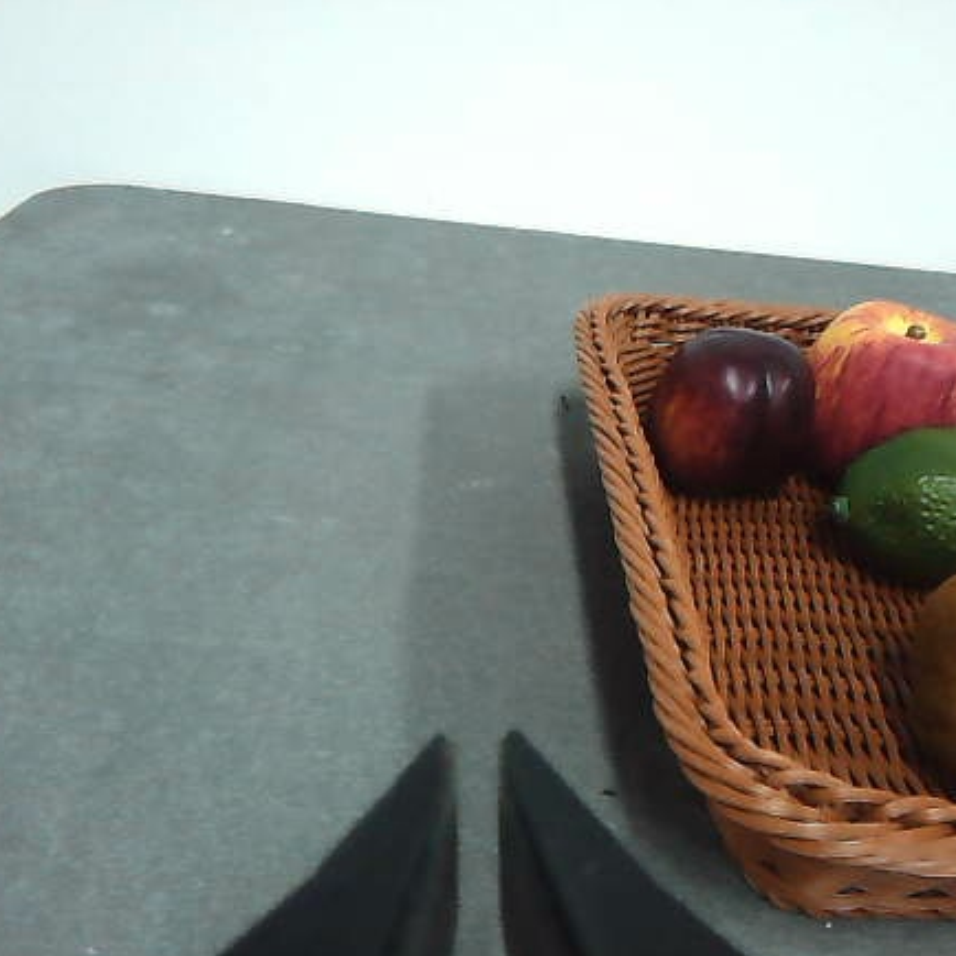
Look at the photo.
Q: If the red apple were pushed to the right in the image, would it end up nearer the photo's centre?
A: No.
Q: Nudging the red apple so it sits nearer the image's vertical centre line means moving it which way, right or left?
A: Left.
